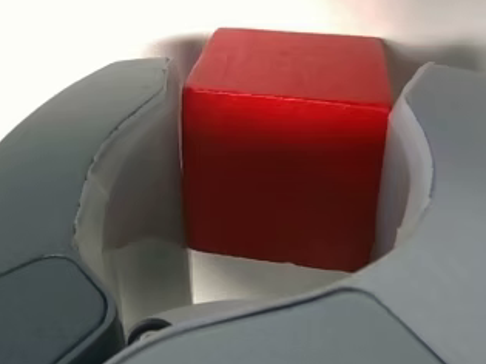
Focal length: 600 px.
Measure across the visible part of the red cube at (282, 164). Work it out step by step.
Actual span ≈ 5.3 cm
Edge pixels: (275, 261), (292, 33)
Apparent span = √((292 − 275)² + (261 − 33)²) = 229 px
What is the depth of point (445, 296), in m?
0.061
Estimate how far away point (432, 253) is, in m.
0.066
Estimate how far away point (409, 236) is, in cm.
6.8
